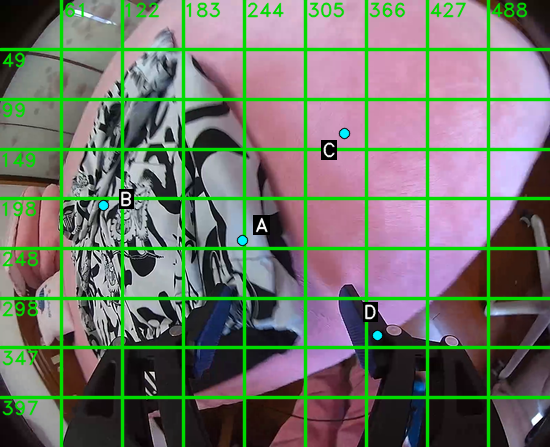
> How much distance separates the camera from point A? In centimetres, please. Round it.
Estimated at 11 centimeters.
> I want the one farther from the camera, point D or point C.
Point C is further.
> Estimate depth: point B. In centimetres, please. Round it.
Estimated at 24 centimeters.
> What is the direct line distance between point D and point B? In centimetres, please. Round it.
Around 37 centimeters.
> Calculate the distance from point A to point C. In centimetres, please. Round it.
The distance is about 9 centimeters.
